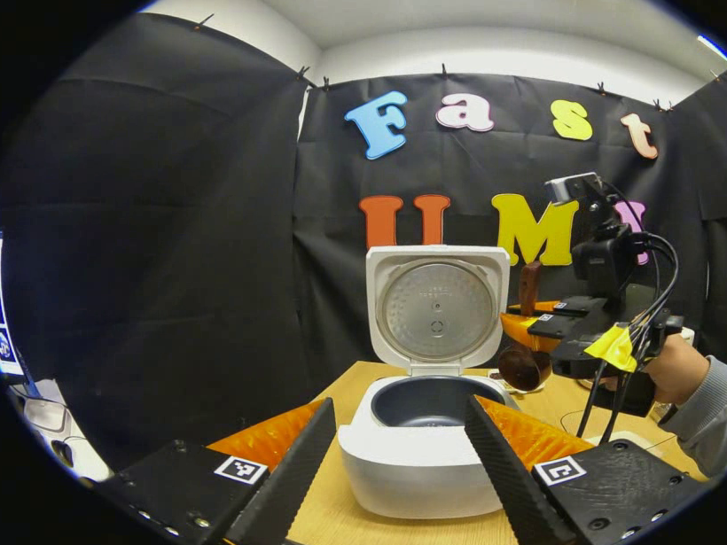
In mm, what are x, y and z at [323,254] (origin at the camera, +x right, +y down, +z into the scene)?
(-147, -72, 1013)

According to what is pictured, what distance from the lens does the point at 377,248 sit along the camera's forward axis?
0.433 metres

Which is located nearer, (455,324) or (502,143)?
(455,324)

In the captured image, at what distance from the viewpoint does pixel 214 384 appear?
2.317 feet

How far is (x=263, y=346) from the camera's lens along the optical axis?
2.910ft

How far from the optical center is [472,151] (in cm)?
87.9

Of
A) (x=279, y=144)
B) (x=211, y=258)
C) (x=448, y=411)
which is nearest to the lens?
(x=448, y=411)

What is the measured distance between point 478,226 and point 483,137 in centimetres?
39.1

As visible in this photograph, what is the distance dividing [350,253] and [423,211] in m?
0.304

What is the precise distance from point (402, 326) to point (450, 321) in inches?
3.18

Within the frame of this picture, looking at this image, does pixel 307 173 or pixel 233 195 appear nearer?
pixel 233 195

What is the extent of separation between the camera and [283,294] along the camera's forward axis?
3.215 ft

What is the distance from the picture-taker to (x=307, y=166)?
3.325 feet

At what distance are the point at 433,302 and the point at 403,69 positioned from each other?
3.920ft

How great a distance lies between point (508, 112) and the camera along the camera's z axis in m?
0.824

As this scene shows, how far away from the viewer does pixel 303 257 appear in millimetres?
1032

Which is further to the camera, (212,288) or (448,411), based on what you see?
(212,288)

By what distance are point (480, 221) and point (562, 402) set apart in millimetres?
695

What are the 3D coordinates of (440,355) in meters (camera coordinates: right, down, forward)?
(0.128, 0.163, 0.453)

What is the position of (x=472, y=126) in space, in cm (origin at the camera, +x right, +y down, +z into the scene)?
(37.5, -62.6, 86.6)

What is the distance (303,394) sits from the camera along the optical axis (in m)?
1.017

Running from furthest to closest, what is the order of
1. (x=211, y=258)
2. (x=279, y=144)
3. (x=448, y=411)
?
(x=279, y=144) > (x=211, y=258) > (x=448, y=411)

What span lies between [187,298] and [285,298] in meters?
0.383
